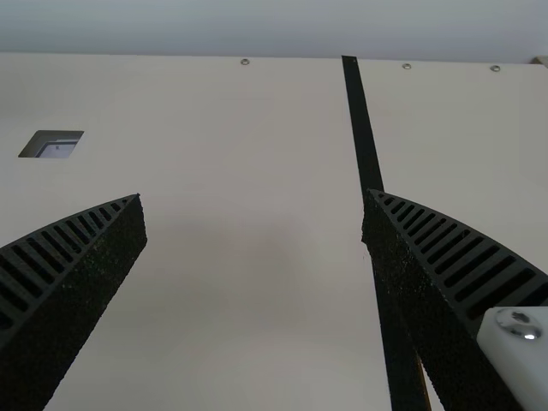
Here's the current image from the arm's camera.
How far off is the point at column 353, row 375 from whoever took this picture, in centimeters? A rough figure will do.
24 centimeters
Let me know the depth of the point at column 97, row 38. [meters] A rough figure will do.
0.56 meters
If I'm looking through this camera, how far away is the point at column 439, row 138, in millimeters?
401 millimeters
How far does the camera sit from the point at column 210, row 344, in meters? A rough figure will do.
0.26 meters
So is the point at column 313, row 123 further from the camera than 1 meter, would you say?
no
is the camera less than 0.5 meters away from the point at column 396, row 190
yes
